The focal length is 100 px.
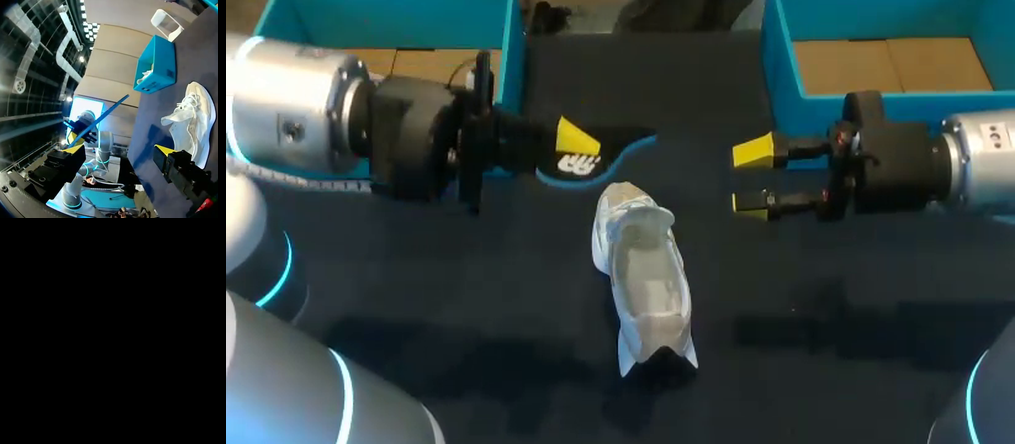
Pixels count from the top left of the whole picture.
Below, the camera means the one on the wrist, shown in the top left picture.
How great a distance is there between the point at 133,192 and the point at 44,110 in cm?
596.3

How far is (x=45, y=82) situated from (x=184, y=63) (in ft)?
19.276

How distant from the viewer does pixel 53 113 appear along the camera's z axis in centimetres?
583.1

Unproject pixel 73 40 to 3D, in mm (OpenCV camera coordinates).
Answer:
(-2330, -4272, 4559)

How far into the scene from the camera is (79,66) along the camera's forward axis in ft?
19.686

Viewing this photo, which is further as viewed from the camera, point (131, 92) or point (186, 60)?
point (131, 92)

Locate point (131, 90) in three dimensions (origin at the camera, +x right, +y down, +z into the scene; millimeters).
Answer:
(539, -438, 2248)

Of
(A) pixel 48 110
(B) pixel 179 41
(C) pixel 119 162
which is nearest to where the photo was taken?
(B) pixel 179 41

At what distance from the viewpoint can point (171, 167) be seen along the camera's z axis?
2.24 inches

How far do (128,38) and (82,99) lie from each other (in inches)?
81.83

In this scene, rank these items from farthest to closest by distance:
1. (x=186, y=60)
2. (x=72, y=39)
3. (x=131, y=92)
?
1. (x=72, y=39)
2. (x=131, y=92)
3. (x=186, y=60)

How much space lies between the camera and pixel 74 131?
12.61 inches

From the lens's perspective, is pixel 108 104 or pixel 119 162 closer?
pixel 119 162

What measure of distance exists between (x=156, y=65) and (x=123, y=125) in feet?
6.101

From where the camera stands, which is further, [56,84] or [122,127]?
[56,84]

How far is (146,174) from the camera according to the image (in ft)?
1.476

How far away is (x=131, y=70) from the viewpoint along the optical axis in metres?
2.302

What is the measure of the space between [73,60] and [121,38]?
4795 mm

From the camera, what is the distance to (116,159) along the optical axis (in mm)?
1283

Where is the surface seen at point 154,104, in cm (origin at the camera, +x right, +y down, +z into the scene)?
(30.8, -3.1, 60.4)

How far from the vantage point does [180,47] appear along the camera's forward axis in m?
0.331

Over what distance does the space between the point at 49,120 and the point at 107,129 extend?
5.200 metres

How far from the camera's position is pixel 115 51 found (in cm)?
224.8
